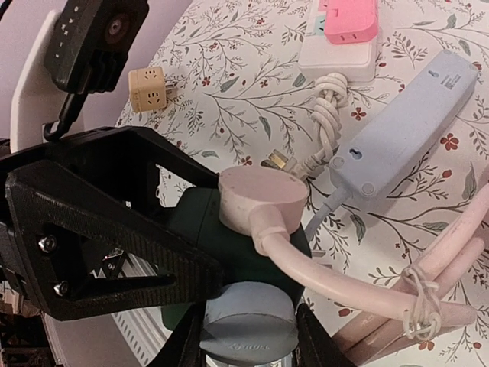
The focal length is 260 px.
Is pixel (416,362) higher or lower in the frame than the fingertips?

Lower

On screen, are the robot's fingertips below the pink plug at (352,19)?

Yes

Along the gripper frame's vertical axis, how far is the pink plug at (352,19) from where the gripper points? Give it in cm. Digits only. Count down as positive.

-14.5

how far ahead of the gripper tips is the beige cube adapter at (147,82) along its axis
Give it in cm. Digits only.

33.7

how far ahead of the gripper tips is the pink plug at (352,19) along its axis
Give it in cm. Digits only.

18.8

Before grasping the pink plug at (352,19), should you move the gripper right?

Yes

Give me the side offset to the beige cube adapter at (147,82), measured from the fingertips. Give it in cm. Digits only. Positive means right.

-15.3

